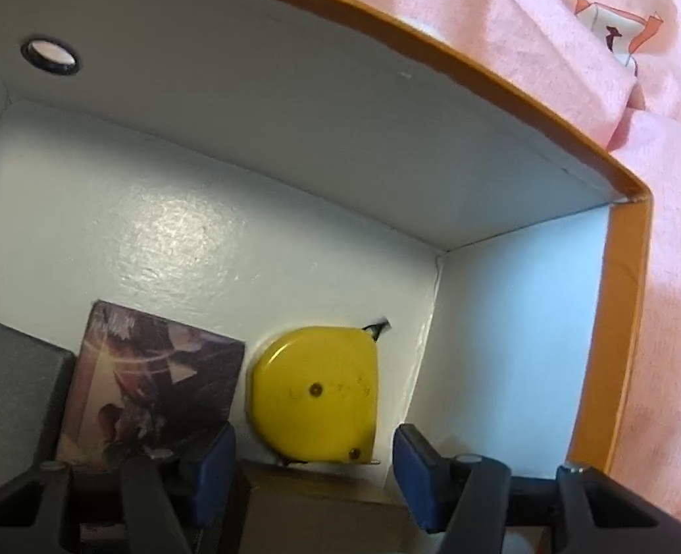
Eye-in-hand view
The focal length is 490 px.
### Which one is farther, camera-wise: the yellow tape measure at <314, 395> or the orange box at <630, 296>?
yellow tape measure

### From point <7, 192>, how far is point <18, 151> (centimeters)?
1.7

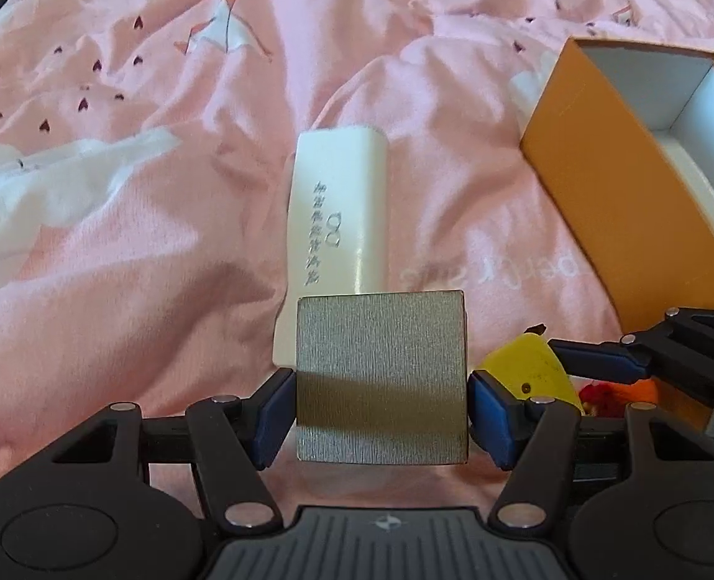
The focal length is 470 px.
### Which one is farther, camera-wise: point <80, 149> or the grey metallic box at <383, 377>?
point <80, 149>

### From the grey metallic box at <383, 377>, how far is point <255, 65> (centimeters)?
30.5

